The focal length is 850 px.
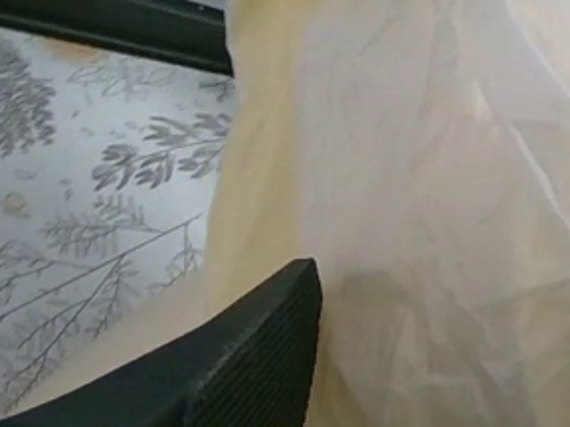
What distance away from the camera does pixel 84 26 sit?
42.8 cm

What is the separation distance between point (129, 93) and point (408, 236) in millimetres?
331

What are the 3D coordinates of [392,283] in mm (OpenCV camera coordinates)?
(17, 11, 136)

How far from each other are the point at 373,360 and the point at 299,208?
31mm

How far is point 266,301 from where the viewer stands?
0.413 feet

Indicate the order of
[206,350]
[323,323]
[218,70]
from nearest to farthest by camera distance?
[206,350]
[323,323]
[218,70]

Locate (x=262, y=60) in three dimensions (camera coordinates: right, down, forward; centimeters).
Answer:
(-0.4, -2.9, 16.7)

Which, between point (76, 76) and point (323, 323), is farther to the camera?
point (76, 76)

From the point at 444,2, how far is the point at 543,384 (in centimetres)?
6.4

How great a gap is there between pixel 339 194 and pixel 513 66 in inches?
1.45

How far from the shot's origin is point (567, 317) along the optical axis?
0.118m

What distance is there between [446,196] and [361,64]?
0.101 ft

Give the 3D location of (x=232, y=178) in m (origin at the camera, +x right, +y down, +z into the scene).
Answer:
(-0.009, -0.007, 0.174)

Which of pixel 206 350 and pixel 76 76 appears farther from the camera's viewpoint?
pixel 76 76

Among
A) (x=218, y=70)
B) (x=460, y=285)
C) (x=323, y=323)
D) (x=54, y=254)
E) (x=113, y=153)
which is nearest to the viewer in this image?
(x=460, y=285)

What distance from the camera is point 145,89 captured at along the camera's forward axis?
452mm

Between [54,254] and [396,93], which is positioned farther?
[54,254]

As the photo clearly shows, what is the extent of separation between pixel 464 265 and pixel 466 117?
0.076 ft

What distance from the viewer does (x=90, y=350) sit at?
0.379 metres

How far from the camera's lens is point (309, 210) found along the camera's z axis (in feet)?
0.499

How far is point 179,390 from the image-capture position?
9.4cm

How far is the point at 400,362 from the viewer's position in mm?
135

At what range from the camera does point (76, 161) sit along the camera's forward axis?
41.1 centimetres
